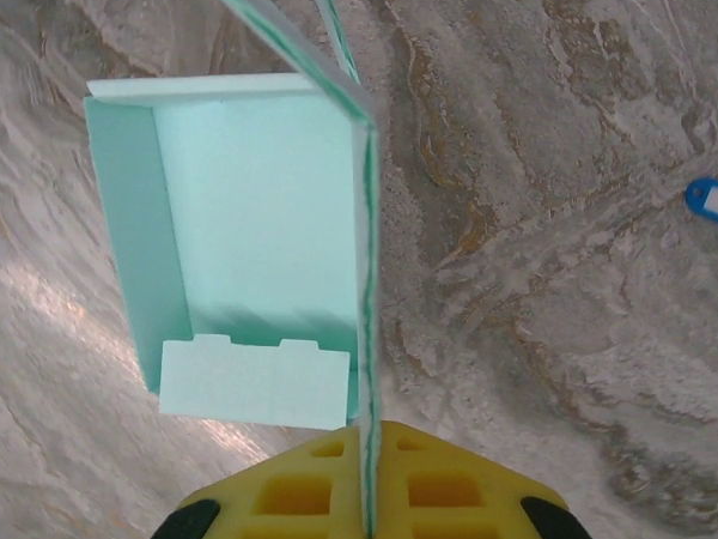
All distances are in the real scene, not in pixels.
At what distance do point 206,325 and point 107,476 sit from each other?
0.381ft

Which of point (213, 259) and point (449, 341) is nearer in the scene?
point (213, 259)

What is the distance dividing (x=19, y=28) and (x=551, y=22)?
0.990 feet

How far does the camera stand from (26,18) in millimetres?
261

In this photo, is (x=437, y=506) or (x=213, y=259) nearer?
(x=437, y=506)

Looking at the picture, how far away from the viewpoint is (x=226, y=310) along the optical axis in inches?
10.00

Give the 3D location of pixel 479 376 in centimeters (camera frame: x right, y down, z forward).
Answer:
(7.3, 6.5, 28.2)

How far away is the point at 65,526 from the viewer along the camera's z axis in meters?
0.279

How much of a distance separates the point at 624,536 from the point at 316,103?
12.54 inches

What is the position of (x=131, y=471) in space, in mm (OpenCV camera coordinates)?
(-137, 121, 279)

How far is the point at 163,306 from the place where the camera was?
238mm

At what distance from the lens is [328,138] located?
0.706 feet

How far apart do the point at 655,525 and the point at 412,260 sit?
23.1 cm

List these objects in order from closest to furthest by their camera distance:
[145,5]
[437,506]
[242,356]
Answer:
[437,506] → [242,356] → [145,5]

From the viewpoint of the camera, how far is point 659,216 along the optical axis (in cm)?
27.9

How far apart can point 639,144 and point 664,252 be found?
0.220 ft

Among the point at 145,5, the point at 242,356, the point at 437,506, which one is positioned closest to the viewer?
the point at 437,506

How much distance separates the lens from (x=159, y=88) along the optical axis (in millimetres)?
180

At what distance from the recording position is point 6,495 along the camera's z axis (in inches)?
10.90

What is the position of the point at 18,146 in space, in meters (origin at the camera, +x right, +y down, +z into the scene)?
(-0.193, -0.070, 0.265)

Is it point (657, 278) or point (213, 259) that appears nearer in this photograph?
point (213, 259)

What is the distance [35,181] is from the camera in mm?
266

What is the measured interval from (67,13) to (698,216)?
0.387m
